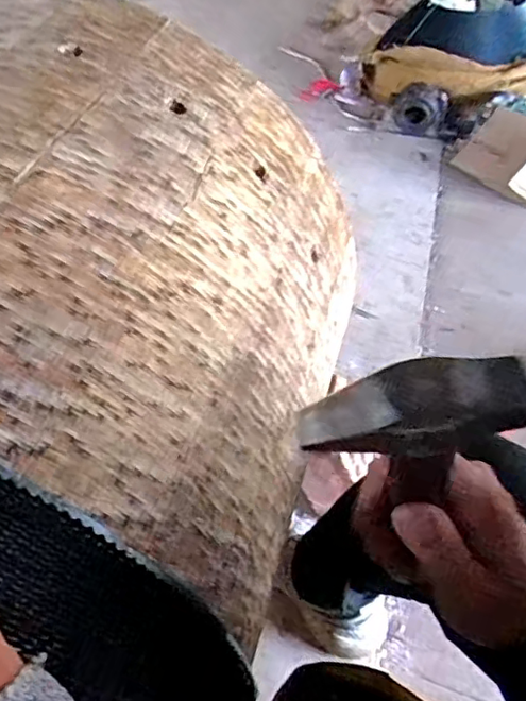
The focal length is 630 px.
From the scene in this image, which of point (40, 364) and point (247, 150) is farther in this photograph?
point (247, 150)

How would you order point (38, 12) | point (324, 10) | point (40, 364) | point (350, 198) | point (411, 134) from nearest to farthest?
point (40, 364) < point (38, 12) < point (350, 198) < point (411, 134) < point (324, 10)

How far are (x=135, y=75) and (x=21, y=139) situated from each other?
0.426 feet

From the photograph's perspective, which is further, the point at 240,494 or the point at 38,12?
the point at 38,12

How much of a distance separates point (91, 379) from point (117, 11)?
369mm

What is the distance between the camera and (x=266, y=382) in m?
0.477

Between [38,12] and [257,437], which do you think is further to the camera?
[38,12]

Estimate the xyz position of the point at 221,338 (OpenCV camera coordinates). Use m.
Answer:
(-0.029, -0.009, 0.439)

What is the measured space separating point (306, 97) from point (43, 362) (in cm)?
178.6

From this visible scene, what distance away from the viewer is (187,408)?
0.396m

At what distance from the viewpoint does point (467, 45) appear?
1851mm

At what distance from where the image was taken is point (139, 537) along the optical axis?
13.57 inches

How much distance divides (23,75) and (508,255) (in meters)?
1.195

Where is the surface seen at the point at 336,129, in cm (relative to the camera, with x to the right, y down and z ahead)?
(20.6, -62.2, 174.5)

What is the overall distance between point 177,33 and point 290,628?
2.454 ft

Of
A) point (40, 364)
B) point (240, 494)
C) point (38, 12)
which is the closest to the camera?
point (40, 364)

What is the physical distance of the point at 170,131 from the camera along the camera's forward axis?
483 millimetres

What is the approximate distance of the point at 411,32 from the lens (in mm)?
1777

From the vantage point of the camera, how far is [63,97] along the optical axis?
17.85 inches

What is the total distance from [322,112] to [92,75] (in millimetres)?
1480

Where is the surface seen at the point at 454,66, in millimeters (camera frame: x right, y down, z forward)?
(522, -777, 1703)

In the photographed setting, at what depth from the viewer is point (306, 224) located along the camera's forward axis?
57.3 centimetres

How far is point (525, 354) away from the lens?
1250mm
